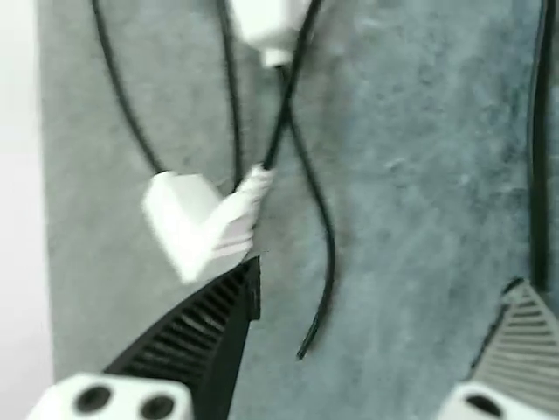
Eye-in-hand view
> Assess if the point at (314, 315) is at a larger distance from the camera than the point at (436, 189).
yes
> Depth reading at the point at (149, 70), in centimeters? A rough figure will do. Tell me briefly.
About 21 cm from the camera.
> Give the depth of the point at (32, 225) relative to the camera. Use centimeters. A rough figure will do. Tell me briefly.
I'd say 31 cm.
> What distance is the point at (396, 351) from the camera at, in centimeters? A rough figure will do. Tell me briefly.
15 cm.
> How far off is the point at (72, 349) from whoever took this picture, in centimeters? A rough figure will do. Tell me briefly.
32 cm.
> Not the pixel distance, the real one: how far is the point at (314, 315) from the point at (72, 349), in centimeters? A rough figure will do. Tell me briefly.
The distance is about 24 cm.
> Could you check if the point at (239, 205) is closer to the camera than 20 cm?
yes
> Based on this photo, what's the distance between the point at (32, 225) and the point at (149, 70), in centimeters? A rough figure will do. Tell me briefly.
approx 18 cm
